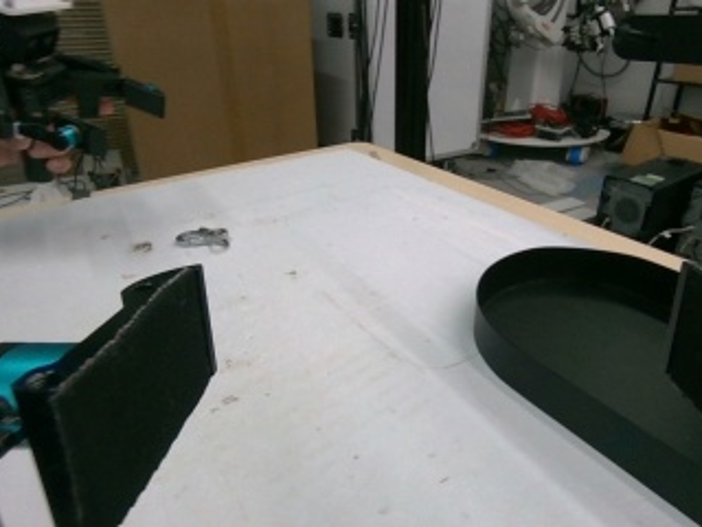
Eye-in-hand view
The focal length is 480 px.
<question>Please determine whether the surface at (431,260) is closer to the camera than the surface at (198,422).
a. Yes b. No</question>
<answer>b</answer>
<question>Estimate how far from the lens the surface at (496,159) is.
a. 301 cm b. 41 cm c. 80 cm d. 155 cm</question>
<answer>a</answer>
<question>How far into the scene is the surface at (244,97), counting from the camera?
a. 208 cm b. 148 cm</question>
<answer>a</answer>
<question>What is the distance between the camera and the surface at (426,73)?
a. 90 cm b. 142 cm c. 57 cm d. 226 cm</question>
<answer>b</answer>
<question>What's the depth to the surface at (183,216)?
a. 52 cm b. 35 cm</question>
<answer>a</answer>
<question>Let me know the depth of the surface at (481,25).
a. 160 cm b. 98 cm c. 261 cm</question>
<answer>c</answer>
